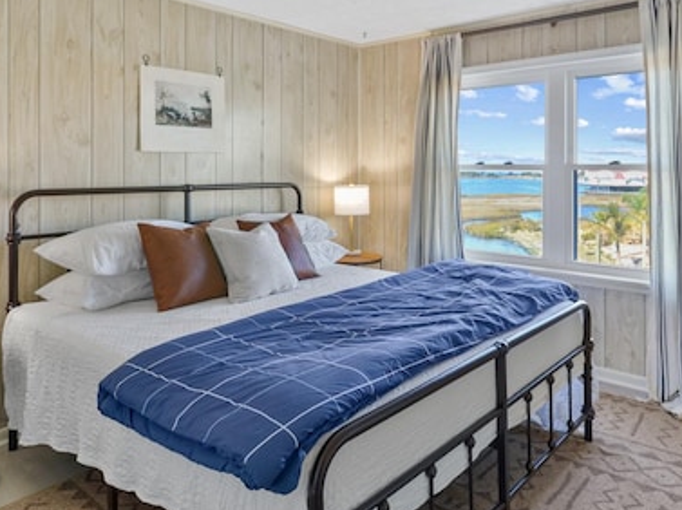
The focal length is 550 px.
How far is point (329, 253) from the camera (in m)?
3.768
